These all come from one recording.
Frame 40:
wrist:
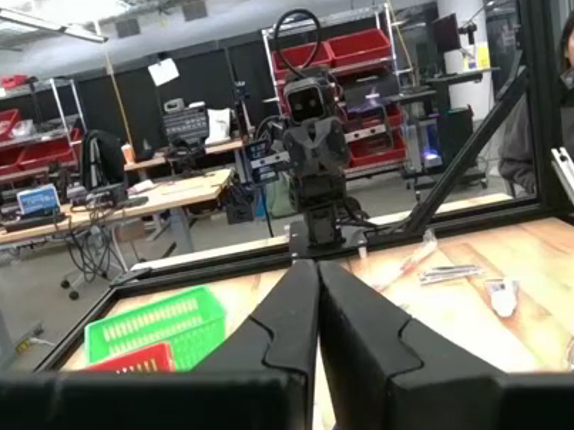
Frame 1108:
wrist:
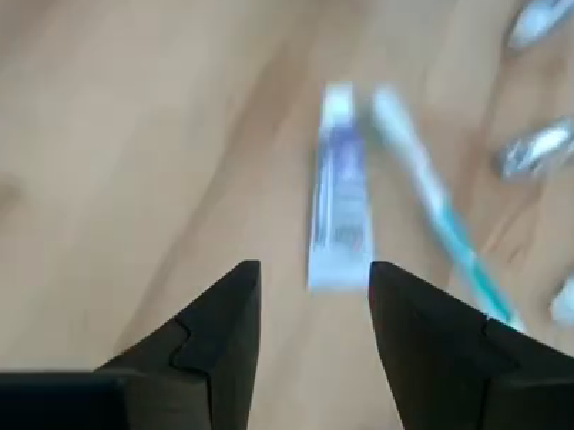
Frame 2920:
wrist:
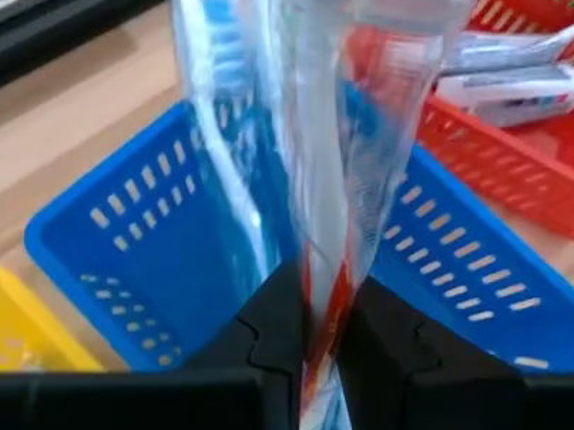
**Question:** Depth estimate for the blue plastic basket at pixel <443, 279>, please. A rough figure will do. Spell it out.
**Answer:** Nineteen centimetres.

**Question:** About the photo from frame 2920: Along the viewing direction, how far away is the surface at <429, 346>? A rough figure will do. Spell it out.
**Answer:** Seven centimetres.

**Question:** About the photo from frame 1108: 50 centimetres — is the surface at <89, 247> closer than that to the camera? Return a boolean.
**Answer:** True

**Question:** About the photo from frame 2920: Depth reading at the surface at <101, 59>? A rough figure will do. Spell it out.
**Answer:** Twenty-one centimetres.

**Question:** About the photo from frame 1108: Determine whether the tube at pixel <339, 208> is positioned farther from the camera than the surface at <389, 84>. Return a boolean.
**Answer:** False

